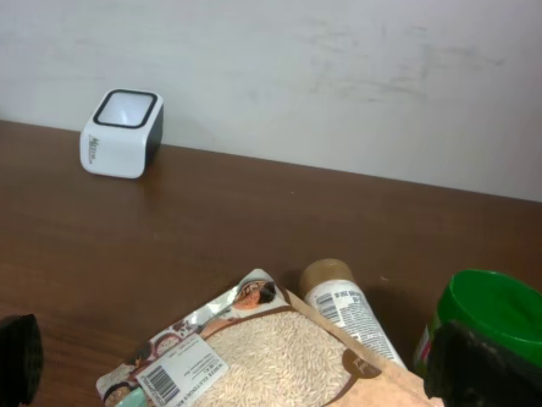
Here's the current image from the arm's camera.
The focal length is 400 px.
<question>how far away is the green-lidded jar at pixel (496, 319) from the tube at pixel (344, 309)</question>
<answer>Roughly 0.091 m.</answer>
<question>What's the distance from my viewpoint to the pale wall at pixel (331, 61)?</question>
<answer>Roughly 0.553 m.</answer>
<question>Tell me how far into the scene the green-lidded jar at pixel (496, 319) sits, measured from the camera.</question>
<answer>Roughly 0.256 m.</answer>
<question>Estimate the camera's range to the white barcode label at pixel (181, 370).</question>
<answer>Roughly 0.256 m.</answer>
